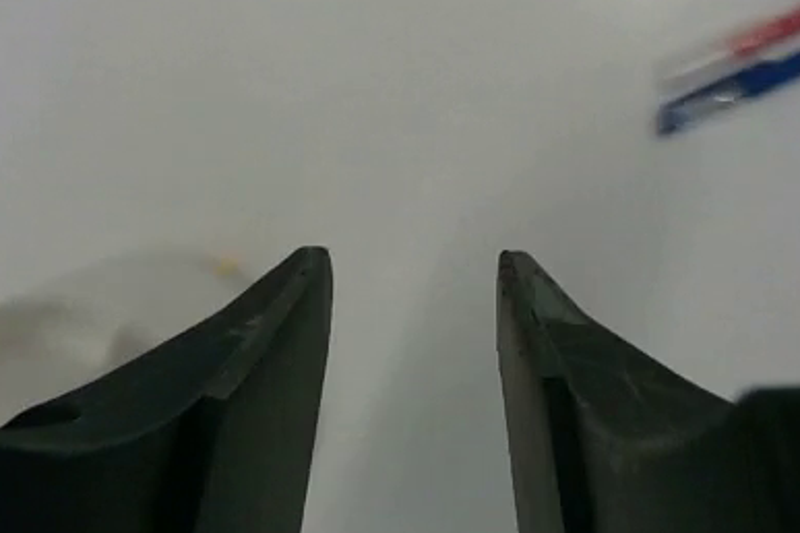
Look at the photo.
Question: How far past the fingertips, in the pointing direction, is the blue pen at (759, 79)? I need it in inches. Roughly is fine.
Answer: Approximately 6 in

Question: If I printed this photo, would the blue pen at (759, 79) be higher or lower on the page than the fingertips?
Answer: Higher

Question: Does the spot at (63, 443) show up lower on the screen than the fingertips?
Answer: Yes

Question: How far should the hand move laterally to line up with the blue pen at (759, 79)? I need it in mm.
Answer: Right by 131 mm

